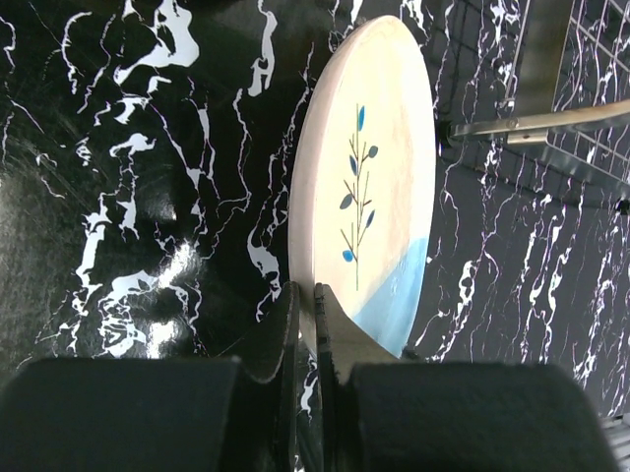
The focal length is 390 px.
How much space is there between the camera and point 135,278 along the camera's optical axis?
216 millimetres

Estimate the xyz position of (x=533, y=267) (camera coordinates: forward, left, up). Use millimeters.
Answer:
(431, -245, -32)

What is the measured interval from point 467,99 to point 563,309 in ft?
1.04

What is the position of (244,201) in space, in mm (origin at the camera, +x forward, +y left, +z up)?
(243, 45, 24)

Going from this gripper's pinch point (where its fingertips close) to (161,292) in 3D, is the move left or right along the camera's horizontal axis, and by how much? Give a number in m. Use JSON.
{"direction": "left", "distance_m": 0.089}

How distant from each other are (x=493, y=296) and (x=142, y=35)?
37.9 cm

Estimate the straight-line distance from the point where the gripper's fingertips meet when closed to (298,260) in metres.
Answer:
0.02

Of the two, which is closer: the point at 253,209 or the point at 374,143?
the point at 374,143

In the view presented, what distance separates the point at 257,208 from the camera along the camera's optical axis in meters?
0.25

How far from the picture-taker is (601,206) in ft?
1.63

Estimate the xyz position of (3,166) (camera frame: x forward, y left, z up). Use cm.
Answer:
(17.8, 14.7, 3.4)

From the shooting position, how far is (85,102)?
0.19 metres

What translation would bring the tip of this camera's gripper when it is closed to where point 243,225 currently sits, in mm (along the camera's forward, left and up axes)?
(96, 44, 28)

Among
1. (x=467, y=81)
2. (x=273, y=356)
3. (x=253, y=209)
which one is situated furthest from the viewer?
(x=467, y=81)

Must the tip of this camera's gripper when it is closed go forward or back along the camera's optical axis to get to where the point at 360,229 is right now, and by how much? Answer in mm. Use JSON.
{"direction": "forward", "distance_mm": 43}

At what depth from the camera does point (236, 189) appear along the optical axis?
0.24 m

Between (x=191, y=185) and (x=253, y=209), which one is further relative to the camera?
(x=253, y=209)

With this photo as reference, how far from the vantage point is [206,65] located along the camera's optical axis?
0.22 m

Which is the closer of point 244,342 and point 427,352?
point 244,342

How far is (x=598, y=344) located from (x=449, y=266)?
37.7 cm

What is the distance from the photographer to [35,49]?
0.18 metres

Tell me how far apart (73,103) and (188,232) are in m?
0.09

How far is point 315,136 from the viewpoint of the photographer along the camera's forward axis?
0.13 m

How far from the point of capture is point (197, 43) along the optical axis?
0.21m

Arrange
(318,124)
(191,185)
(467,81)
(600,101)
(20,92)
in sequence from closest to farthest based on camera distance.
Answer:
(318,124) < (20,92) < (191,185) < (467,81) < (600,101)

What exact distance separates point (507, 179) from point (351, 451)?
39.7cm

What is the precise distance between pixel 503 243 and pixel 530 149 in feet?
0.33
